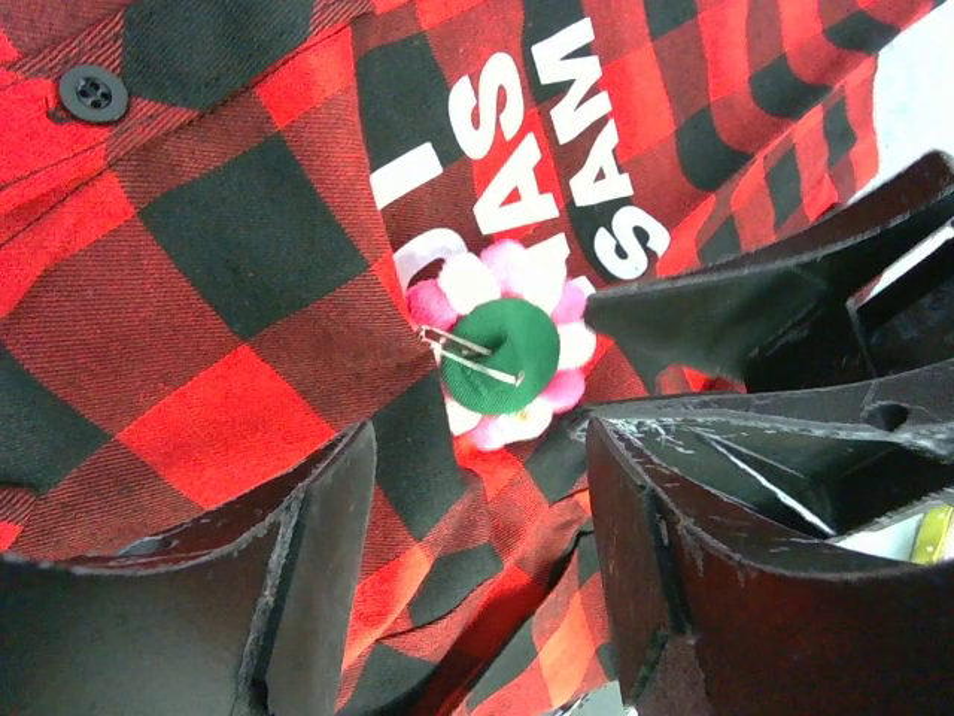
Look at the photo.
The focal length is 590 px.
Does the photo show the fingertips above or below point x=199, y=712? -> above
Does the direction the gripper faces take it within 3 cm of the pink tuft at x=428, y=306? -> yes
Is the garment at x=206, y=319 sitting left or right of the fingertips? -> left
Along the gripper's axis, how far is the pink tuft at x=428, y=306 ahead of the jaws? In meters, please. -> 0.043 m
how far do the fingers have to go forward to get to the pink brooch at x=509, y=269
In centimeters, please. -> 5.8 cm
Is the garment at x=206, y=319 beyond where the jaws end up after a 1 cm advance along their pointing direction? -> yes
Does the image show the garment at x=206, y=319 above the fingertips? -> yes
